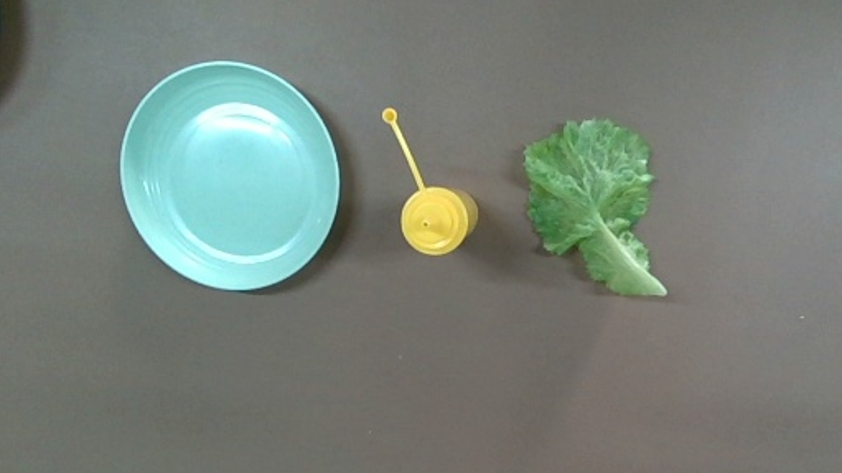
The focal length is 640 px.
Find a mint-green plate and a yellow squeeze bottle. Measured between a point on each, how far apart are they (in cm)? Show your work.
Mint-green plate: pixel (229, 175), depth ≈ 58.0 cm
Yellow squeeze bottle: pixel (435, 220), depth ≈ 43.8 cm
Difference in the image plane ≈ 21.1 cm
Depth difference = 58.0 − 43.8 = 14.2 cm
Total distance = √(difference in the image plane² + depth difference²) = √(21.1² + 14.2²) = 25.4 cm
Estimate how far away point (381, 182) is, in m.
0.584
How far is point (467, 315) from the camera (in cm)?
60.5
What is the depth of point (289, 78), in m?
0.569
